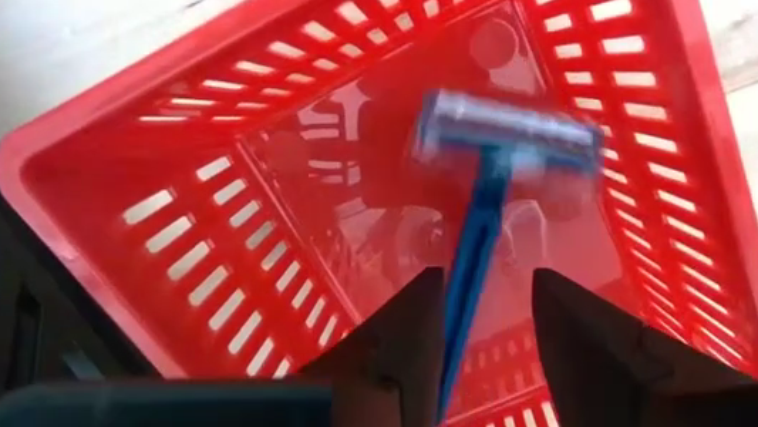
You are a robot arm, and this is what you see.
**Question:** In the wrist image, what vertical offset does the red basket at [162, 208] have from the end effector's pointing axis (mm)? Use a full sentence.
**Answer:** The up/down offset of the red basket at [162, 208] from the tool axis, in the gripper's frame, is 19 millimetres up.

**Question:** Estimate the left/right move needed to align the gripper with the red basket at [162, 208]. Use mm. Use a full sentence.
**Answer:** In the left-right direction, the red basket at [162, 208] is displaced from the claw by 77 millimetres left.

